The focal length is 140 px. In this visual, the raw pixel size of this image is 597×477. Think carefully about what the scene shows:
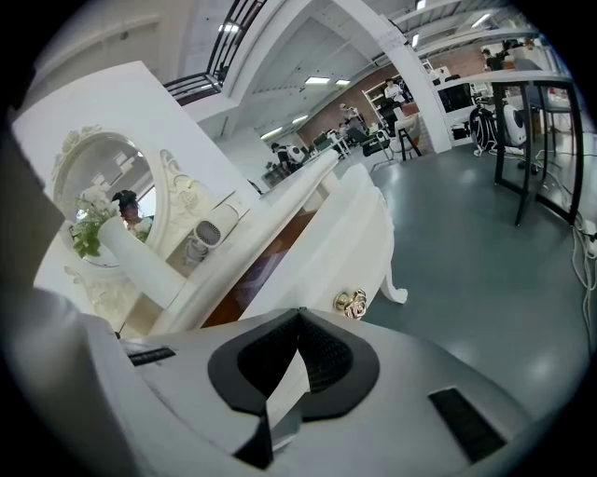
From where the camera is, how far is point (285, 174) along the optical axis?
3.846 metres

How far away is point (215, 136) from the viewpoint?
8.618 ft

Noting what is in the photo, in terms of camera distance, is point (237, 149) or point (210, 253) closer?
point (210, 253)

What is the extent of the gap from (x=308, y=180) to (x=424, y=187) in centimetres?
143.7

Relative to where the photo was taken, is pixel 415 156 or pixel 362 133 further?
pixel 362 133

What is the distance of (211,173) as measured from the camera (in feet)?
1.615

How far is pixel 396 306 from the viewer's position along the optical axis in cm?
57.5

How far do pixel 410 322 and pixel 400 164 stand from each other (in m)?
2.108

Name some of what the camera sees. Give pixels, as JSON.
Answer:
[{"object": "small golden rose-shaped knob", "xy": [352, 303]}]

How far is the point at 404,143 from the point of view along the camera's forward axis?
148.9cm

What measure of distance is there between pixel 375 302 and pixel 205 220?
833mm

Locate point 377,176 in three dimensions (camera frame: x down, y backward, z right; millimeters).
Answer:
(-926, -1877, 1184)

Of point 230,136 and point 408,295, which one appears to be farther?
point 230,136

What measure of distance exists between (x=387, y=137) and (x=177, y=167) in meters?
3.448

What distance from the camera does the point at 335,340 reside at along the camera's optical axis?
65mm

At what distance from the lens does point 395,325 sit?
514 mm

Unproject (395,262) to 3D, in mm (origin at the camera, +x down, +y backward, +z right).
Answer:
(153, -757, 593)

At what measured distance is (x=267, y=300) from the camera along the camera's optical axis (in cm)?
11.4
